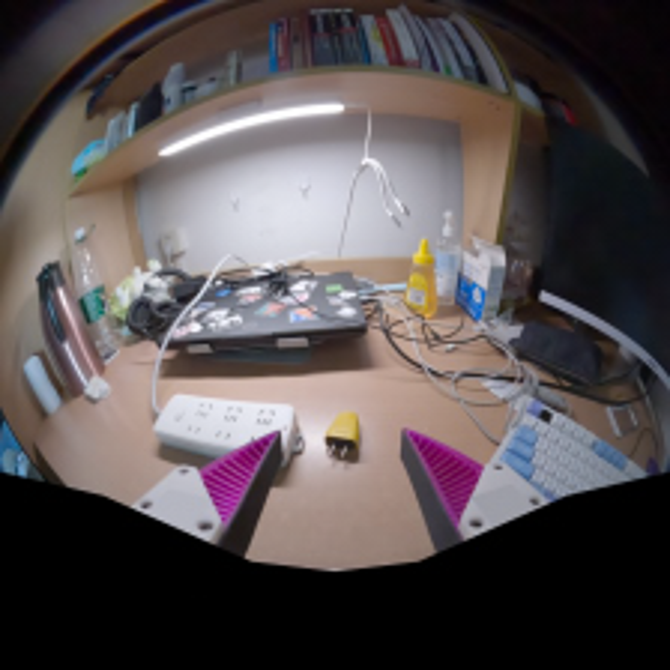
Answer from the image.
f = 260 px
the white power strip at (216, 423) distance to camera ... 10.2 inches.
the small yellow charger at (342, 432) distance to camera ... 10.0 inches.
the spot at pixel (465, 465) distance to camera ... 3.8 inches.
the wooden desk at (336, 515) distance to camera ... 7.7 inches.
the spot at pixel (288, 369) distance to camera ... 15.3 inches.
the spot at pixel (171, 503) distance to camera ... 2.5 inches.
